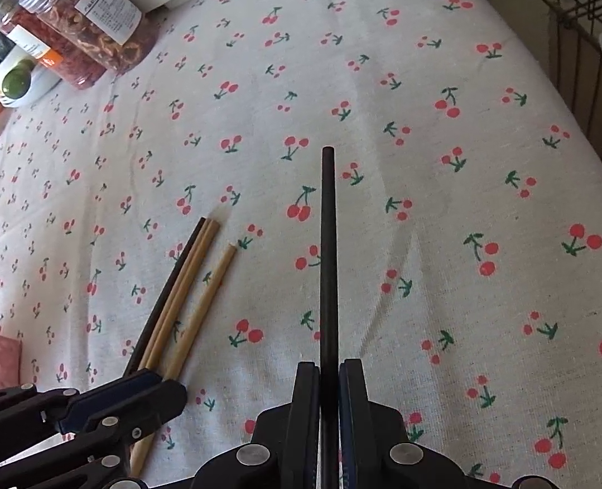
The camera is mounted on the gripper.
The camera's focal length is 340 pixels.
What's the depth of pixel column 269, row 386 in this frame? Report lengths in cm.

It's about 17.5 centimeters away.

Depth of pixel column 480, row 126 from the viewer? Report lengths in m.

It's 0.171 meters away.

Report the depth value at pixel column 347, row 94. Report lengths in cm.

Somewhere near 20.9 centimeters.

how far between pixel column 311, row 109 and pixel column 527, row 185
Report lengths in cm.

Roughly 12.0 centimeters.

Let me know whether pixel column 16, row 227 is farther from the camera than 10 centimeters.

yes

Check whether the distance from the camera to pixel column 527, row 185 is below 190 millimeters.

yes

